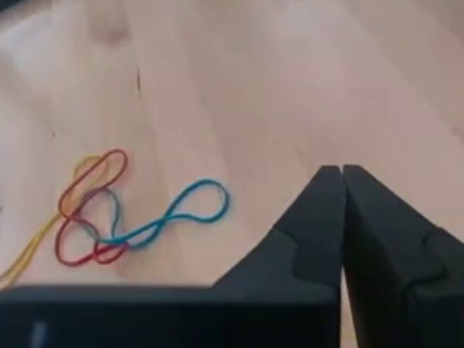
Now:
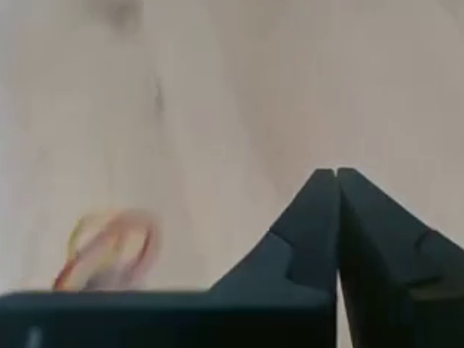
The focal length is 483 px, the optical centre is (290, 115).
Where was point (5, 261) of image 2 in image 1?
[30, 196]
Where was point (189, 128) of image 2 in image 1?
[159, 95]
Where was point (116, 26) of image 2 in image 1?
[114, 45]
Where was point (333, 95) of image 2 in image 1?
[257, 58]
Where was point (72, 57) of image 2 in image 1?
[82, 69]
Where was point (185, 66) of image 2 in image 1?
[158, 60]
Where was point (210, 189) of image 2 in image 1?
[170, 128]
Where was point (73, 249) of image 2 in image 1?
[76, 180]
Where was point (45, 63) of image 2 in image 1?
[64, 76]
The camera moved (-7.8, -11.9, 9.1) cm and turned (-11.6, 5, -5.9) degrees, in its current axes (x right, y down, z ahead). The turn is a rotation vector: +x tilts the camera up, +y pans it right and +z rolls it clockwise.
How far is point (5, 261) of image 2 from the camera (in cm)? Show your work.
In image 1: (30, 196)
Lens distortion: small
Corrected for the turn = (30, 196) rotated by (11.6, -5, 5.9) degrees = (-27, 69)
Shift in y = 69 - 261 = -192 px
Pixels from centre = 69 - 115 = -46 px
Depth = (focal length × move down - pixels from centre × move ahead) / shift = (483 × (-11.9) - (-46) × 9.1) / (-192) = (-5747.7 - (-418.6)) / (-192) = -5329.1 / (-192) = 27.8 cm
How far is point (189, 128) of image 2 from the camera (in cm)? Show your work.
In image 1: (159, 95)
Lens distortion: small
Corrected for the turn = (159, 95) rotated by (11.6, -5, 5.9) degrees = (115, -24)
Shift in y = -24 - 128 = -152 px
Pixels from centre = -24 - 115 = -139 px
Depth = (focal length × move down - pixels from centre × move ahead) / shift = (483 × (-11.9) - (-139) × 9.1) / (-152) = (-5747.7 - (-1264.9)) / (-152) = -4482.8 / (-152) = 29.5 cm
